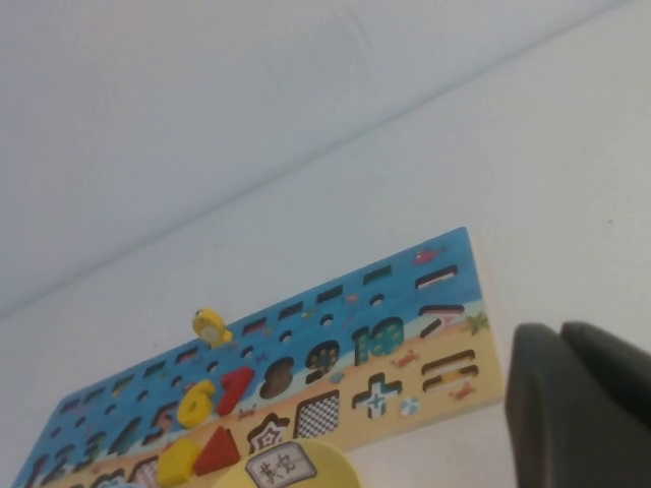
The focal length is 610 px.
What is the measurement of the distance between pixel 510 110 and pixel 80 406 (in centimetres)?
52.0

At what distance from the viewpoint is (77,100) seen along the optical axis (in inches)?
30.06

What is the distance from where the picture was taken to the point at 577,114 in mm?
544

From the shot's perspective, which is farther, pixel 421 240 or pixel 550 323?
pixel 421 240

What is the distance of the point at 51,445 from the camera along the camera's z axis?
0.582 meters

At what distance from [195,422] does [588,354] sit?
16.56 inches

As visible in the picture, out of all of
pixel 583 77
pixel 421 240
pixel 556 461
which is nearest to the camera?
pixel 556 461

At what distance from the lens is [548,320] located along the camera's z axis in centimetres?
37.2

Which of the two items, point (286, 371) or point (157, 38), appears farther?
point (157, 38)

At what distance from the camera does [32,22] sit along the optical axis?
71.0cm

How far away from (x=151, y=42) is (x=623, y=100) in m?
0.506

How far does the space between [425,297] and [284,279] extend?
0.614 feet

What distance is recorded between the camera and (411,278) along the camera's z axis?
1.574ft

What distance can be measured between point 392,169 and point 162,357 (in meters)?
0.308

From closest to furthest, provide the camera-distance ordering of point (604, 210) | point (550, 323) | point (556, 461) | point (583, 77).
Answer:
1. point (556, 461)
2. point (550, 323)
3. point (604, 210)
4. point (583, 77)

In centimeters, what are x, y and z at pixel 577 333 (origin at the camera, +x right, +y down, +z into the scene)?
(4.5, 1.5, 10.9)

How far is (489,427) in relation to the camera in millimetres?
334

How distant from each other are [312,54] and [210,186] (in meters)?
0.228

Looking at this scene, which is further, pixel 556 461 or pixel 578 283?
pixel 578 283

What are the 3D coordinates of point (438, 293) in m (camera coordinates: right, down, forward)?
(0.088, 0.031, 0.445)

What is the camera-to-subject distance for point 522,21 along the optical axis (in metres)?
0.704

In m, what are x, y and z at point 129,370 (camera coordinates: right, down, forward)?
(-0.187, 0.120, 0.617)

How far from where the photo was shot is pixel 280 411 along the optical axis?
439mm
